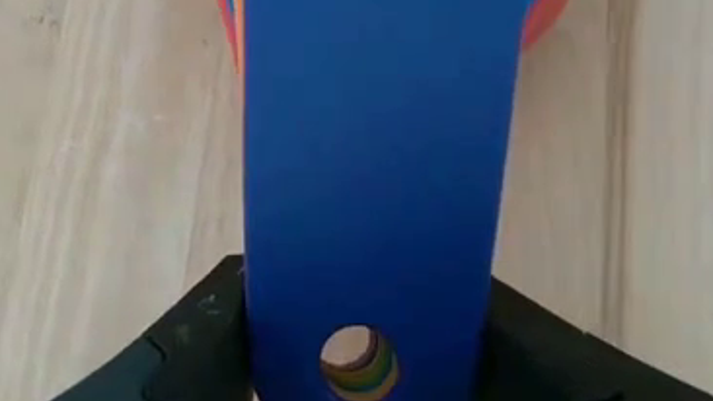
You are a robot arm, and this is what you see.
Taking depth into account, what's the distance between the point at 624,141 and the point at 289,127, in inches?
4.0

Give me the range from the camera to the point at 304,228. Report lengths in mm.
80

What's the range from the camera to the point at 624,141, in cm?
15.1

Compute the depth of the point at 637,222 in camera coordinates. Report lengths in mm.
147

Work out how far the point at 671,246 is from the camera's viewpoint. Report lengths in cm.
14.6

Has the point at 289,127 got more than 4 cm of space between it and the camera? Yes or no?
Yes.

